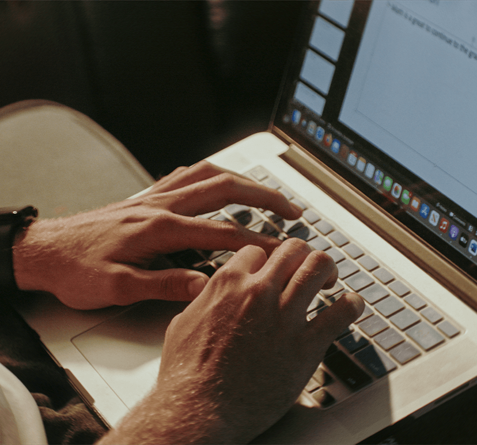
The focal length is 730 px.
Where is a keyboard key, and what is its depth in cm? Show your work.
Position in the image: (347, 370)
Endpoints: (328, 355), (366, 385)
Span in pixels = sqrt((366 - 328)^2 + (385 - 355)^2) = 48 px
Physical span: about 3.5 cm
Depth = focal length * physical span / span in pixels = 730 * 3.5 / 48 = 53.2 cm
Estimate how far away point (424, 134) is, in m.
0.567
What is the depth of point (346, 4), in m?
0.608
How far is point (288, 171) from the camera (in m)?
0.690
